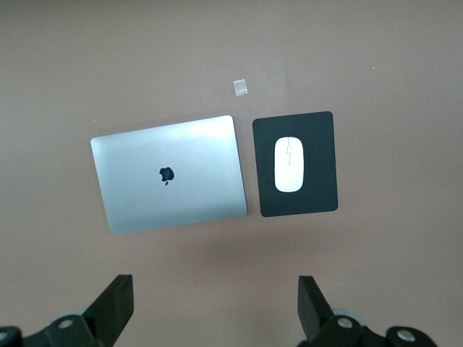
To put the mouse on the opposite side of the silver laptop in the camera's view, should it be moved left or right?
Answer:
left
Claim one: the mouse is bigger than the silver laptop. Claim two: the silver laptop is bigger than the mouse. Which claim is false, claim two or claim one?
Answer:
claim one
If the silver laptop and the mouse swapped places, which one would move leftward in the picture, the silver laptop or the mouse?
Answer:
the mouse
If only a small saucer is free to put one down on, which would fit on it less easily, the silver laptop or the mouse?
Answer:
the silver laptop
